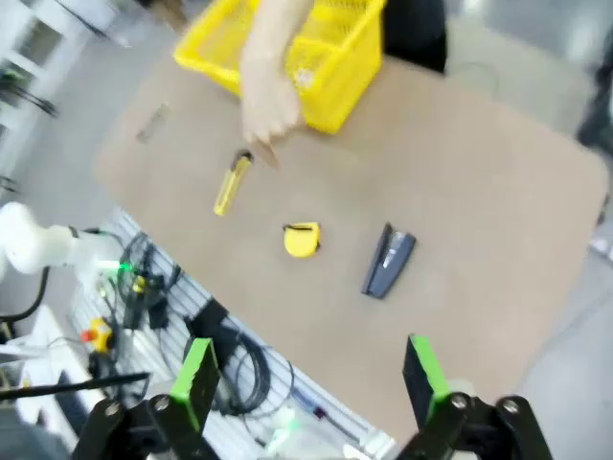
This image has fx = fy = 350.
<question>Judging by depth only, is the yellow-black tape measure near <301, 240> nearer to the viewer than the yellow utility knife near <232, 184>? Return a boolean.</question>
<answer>True</answer>
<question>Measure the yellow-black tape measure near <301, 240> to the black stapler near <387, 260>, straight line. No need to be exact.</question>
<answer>15 centimeters.</answer>
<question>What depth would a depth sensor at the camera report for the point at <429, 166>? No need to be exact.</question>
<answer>56 centimeters.</answer>
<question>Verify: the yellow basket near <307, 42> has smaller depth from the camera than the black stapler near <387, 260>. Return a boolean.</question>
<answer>False</answer>
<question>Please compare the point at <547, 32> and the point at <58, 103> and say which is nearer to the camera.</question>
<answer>The point at <547, 32>.</answer>
